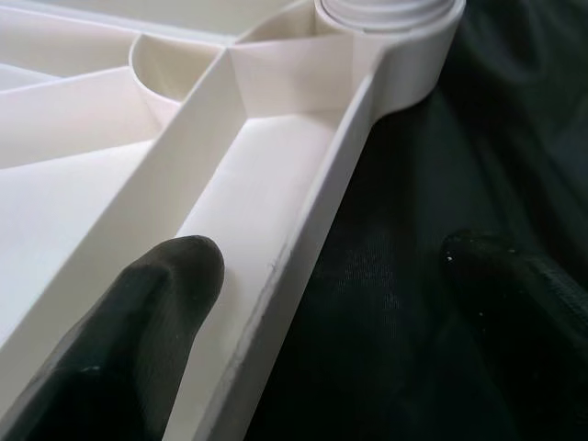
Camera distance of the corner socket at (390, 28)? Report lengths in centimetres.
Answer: 14.2 centimetres.
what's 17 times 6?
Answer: It's 102
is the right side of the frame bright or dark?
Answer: The right side is quite dark, with little detail showing.
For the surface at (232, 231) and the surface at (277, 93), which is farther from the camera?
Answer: The surface at (277, 93).
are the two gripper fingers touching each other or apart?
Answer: The two fingers are apart, with a gap between them.
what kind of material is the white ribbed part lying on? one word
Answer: Fabric
